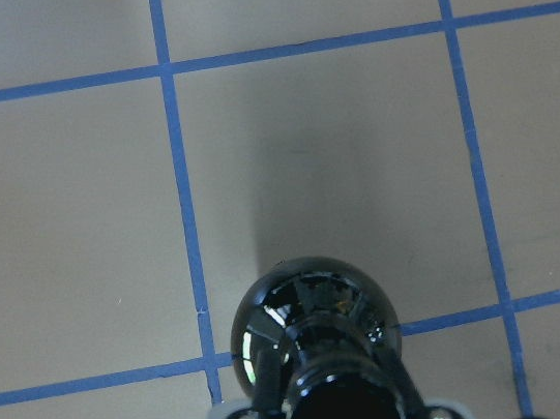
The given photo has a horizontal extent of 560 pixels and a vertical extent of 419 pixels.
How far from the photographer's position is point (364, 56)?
1.305 feet

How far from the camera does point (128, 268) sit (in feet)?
1.267

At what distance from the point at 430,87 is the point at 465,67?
3.5 centimetres

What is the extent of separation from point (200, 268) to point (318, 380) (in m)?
0.270

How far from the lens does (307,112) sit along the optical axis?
0.395m

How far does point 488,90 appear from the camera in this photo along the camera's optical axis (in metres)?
0.397

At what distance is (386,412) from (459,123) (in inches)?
12.68

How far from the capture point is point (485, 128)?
0.395 metres

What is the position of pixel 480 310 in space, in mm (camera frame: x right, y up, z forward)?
(163, -82, 385)

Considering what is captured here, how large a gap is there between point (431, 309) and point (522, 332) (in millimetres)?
77

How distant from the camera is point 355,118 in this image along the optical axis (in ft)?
1.295

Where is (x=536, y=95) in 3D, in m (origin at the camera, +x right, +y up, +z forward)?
(0.216, 0.096, 0.397)

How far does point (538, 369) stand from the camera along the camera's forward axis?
383 millimetres

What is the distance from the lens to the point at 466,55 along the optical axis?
39.8 centimetres

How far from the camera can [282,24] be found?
1.309 feet

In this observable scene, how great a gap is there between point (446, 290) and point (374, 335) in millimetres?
214

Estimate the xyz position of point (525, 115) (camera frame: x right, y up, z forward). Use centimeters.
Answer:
(20.6, 7.9, 39.6)

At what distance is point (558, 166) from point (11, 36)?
1.526 feet
